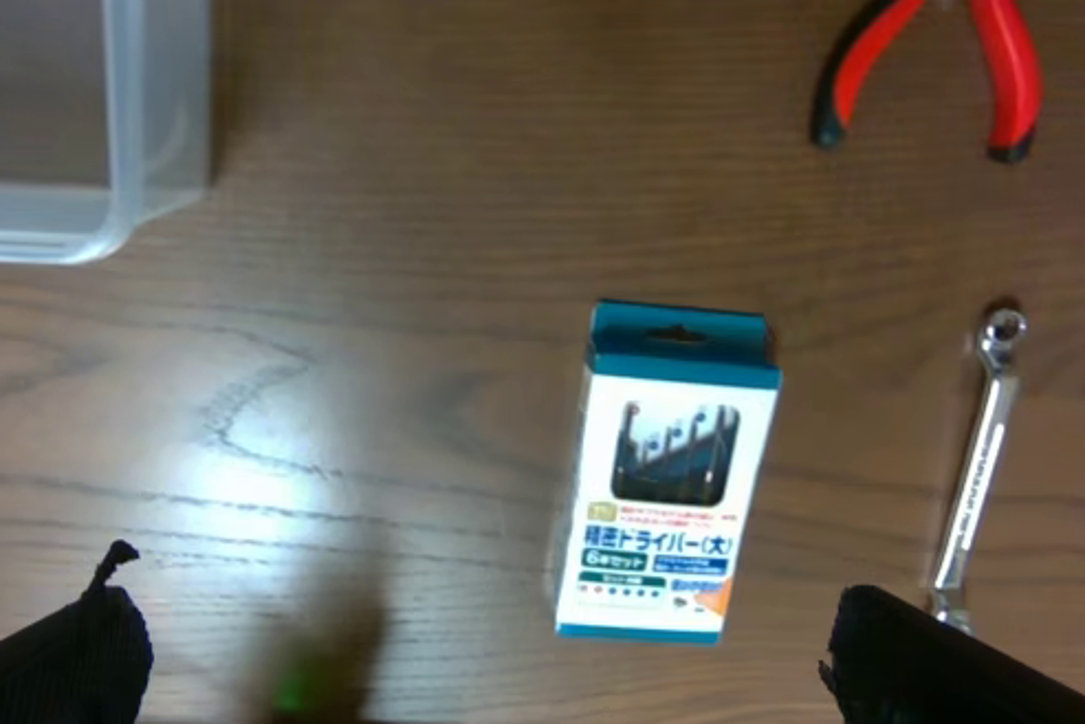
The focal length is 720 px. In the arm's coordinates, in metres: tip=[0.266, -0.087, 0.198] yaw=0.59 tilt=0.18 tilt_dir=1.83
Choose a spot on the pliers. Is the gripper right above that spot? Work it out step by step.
Pliers: pixel (1004, 34)
Spot straight below the gripper: (455, 337)
Error right in the picture ≈ 0.202 m
Error up in the picture ≈ 0.118 m
Picture right, in the arm's axes = (cos(yaw), sin(yaw)) = (cos(0.59), sin(0.59)) = (0.831, 0.556)
Picture up, in the arm's axes = (-sin(yaw), cos(yaw)) = (-0.556, 0.831)
Move = error right * picture right + error up * picture up = 0.202 * (0.831, 0.556) + 0.118 * (-0.556, 0.831) = (0.102, 0.210) m
New position = tip + move = (0.266, -0.087) + (0.102, 0.210) = (0.368, 0.123) m
Length of the move = sqrt(0.102^2 + 0.210^2) = 0.233 m
Lined up (within 0.02 m)? 0.233 >= 0.02, so no
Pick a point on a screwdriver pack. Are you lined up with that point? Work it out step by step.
Screwdriver pack: pixel (681, 386)
Spot straight below the gripper: (455, 337)
Error right in the picture ≈ 0.089 m
Error up in the picture ≈ -0.015 m
Picture right, in the arm's axes = (cos(yaw), sin(yaw)) = (cos(0.59), sin(0.59)) = (0.831, 0.556)
Picture up, in the arm's axes = (-sin(yaw), cos(yaw)) = (-0.556, 0.831)
Move = error right * picture right + error up * picture up = 0.089 * (0.831, 0.556) + (-0.015) * (-0.556, 0.831) = (0.082, 0.037) m
New position = tip + move = (0.266, -0.087) + (0.082, 0.037) = (0.348, -0.050) m
Length of the move = sqrt(0.082^2 + 0.037^2) = 0.090 m
Lined up (within 0.02 m)? 0.090 >= 0.02, so no
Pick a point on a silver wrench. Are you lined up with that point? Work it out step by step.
Silver wrench: pixel (1004, 328)
Spot straight below the gripper: (455, 337)
Error right in the picture ≈ 0.234 m
Error up in the picture ≈ 0.006 m
Picture right, in the arm's axes = (cos(yaw), sin(yaw)) = (cos(0.59), sin(0.59)) = (0.831, 0.556)
Picture up, in the arm's axes = (-sin(yaw), cos(yaw)) = (-0.556, 0.831)
Move = error right * picture right + error up * picture up = 0.234 * (0.831, 0.556) + 0.006 * (-0.556, 0.831) = (0.191, 0.135) m
New position = tip + move = (0.266, -0.087) + (0.191, 0.135) = (0.457, 0.048) m
Length of the move = sqrt(0.191^2 + 0.135^2) = 0.234 m
Lined up (within 0.02 m)? 0.234 >= 0.02, so no
